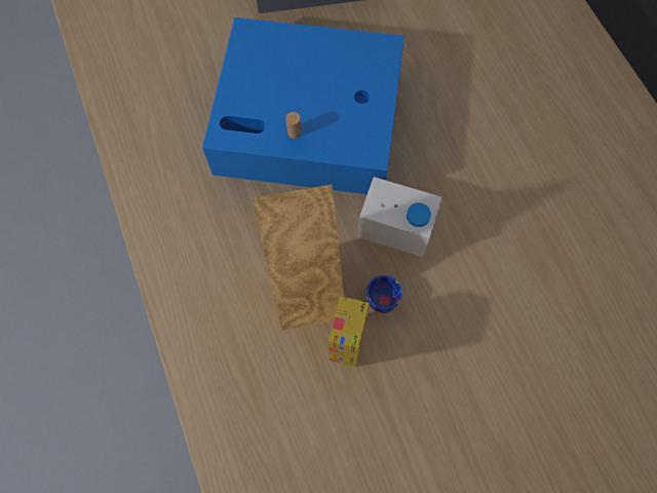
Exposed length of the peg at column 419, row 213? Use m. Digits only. 0.008
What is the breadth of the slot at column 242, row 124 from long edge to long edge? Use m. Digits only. 0.019
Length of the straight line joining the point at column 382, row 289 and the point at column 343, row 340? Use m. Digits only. 0.131
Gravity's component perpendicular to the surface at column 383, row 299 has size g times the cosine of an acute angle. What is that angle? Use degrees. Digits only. 0
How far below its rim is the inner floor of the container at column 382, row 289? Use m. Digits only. 0.020
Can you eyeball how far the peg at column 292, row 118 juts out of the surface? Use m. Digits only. 0.031
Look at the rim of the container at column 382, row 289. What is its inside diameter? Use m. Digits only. 0.036
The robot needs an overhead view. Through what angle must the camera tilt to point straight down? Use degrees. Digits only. 21
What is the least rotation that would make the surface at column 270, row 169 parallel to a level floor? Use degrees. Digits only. 90
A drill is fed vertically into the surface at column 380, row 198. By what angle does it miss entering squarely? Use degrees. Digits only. 1
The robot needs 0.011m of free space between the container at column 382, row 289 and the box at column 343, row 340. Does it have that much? Yes
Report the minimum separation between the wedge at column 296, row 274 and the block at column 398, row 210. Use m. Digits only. 0.037
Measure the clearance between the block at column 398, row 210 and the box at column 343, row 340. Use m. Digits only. 0.102
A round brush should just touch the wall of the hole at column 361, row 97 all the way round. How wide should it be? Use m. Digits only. 0.019
